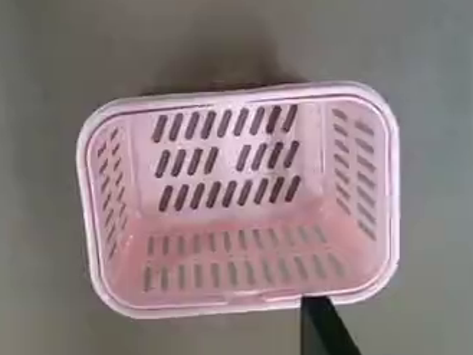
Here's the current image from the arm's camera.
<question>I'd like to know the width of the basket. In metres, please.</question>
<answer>0.269 m</answer>
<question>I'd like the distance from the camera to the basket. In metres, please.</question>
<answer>0.630 m</answer>
